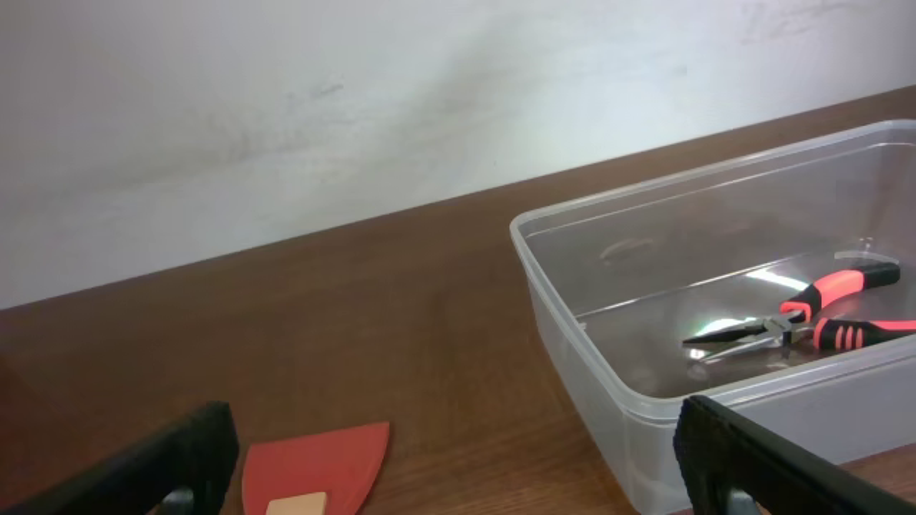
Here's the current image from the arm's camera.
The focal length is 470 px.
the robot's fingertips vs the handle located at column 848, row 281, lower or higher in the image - lower
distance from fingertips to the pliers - 12.1in
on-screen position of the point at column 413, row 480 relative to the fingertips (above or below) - below
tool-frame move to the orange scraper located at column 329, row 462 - 3.2in left / 6.7in down / 5.3in forward
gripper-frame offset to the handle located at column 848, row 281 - 10.9in right / 3.4in down / 8.5in forward
